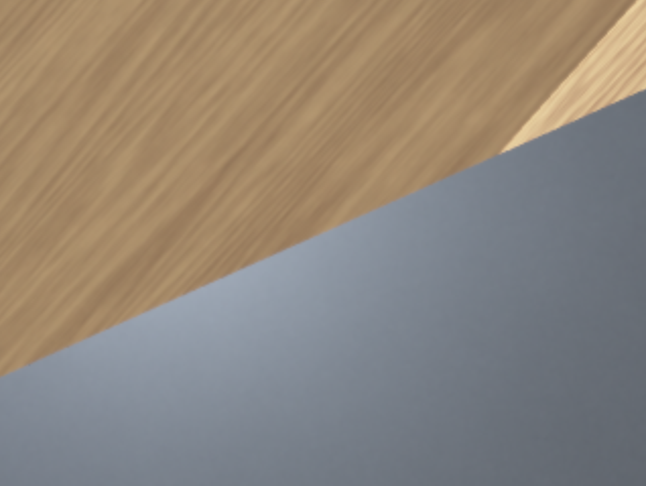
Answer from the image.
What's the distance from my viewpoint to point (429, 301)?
The camera is 30.3 centimeters from point (429, 301).
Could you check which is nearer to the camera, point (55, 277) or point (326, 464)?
Should be point (326, 464).
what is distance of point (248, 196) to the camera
Roughly 118.3 centimeters.
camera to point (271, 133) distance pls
Around 119.9 centimeters.
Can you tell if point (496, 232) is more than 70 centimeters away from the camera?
No.
